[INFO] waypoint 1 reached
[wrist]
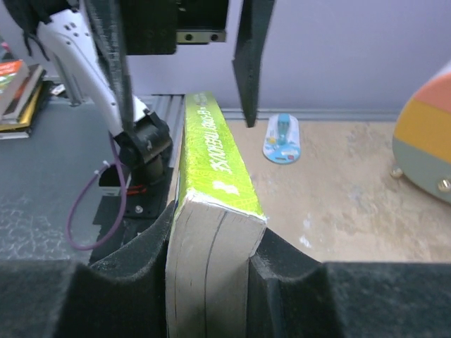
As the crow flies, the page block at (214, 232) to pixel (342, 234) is 504 millimetres.
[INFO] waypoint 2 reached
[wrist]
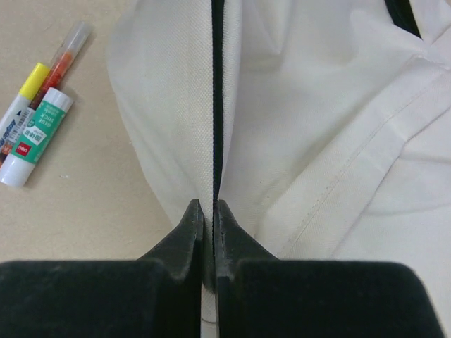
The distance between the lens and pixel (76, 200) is 243 millimetres.
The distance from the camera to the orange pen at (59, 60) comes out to 244 millimetres.
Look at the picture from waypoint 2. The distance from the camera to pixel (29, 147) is 225 millimetres.
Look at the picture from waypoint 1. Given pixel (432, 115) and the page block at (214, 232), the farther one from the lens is pixel (432, 115).
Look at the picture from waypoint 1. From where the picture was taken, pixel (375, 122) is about 770 millimetres away.
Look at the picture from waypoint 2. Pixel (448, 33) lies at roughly 294 millimetres from the camera.
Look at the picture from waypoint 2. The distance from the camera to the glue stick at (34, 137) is 226 millimetres.
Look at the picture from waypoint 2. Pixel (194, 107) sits 127 millimetres from the camera.
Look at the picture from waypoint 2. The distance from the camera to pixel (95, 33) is 258 millimetres.
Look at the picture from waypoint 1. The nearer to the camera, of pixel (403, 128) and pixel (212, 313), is pixel (212, 313).
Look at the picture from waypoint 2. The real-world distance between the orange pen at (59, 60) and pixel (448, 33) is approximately 349 millimetres.
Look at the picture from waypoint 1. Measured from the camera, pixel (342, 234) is 530 millimetres away.
